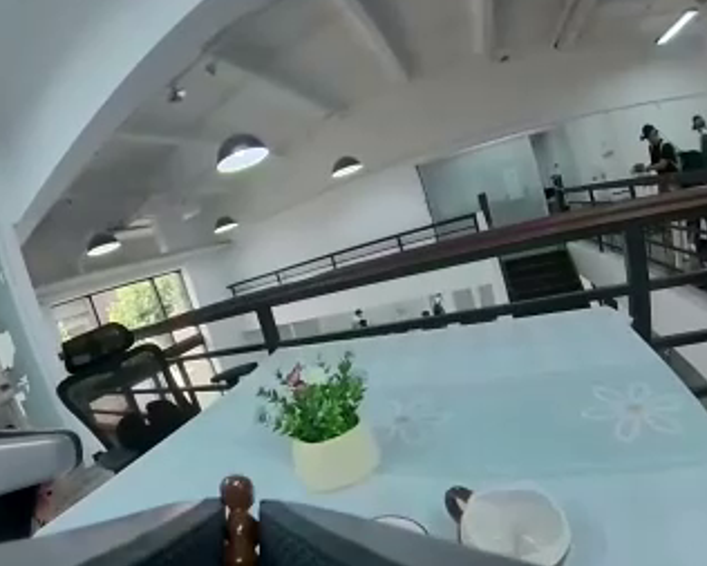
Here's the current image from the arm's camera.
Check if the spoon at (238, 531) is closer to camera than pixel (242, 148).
yep
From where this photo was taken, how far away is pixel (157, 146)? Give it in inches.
roughly 170.8 inches
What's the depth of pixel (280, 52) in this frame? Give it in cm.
roughly 400.2 centimeters
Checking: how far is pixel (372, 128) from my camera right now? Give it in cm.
roughly 644.9 centimeters
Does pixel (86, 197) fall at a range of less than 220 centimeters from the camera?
nope
